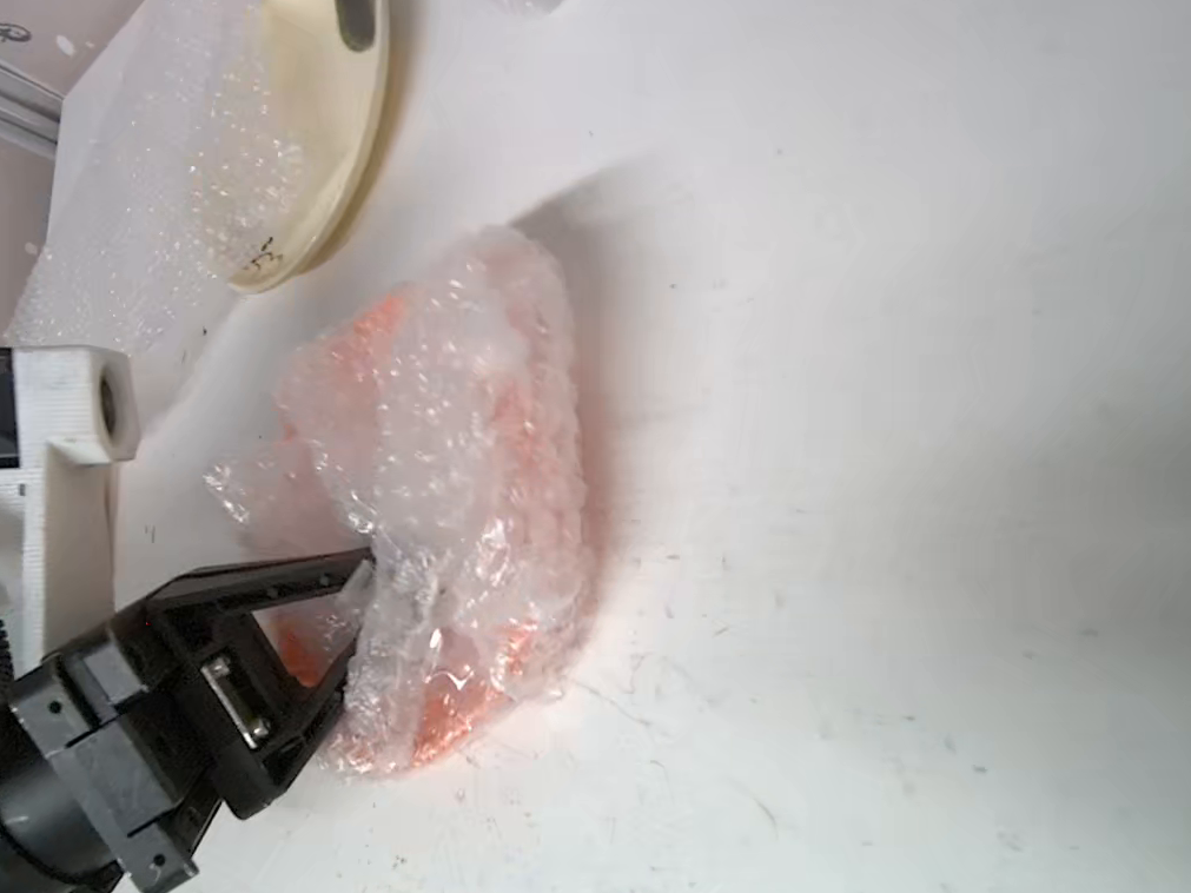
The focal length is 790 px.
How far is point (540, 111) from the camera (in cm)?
26.6
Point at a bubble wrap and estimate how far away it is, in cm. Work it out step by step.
Location: (427, 456)
Edge pixels: (356, 319), (523, 699)
Span in the image = sqrt((523 - 356)^2 + (699 - 319)^2) = 415 px
Physical span ≈ 12.3 cm
Depth = focal length * physical span / span in the image = 790 * 12.3 / 415 = 23.4 cm
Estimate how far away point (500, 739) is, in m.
0.246
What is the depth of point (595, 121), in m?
0.249
